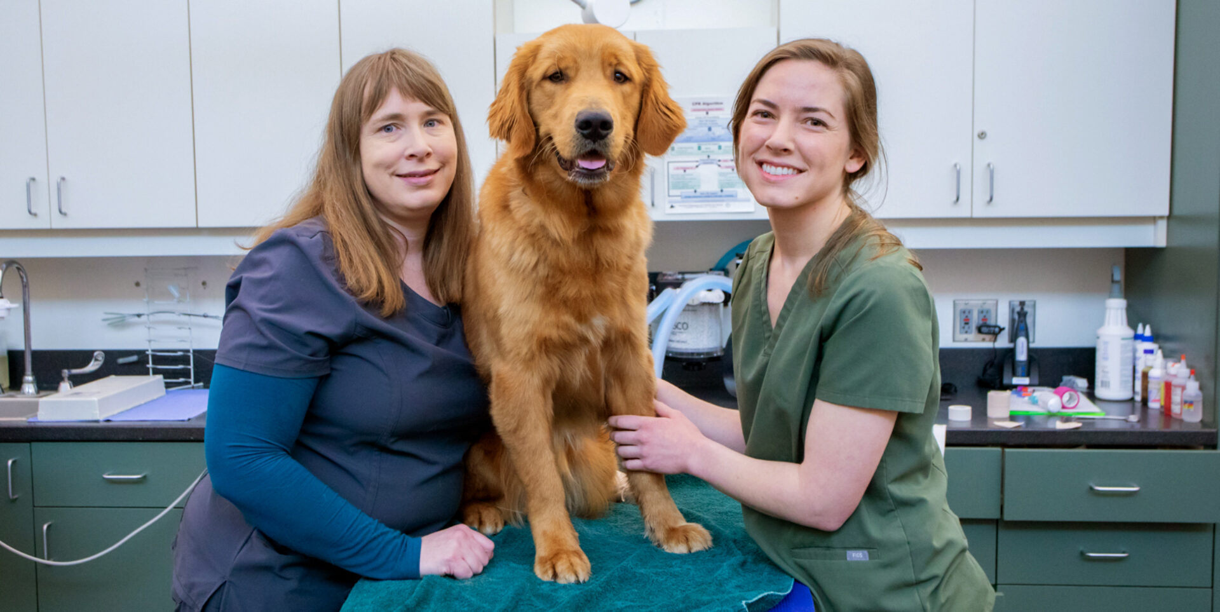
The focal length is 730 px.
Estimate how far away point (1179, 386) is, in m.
2.350
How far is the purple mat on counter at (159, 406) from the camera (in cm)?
256.2
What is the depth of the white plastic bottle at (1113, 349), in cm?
259.4
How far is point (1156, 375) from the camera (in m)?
2.467
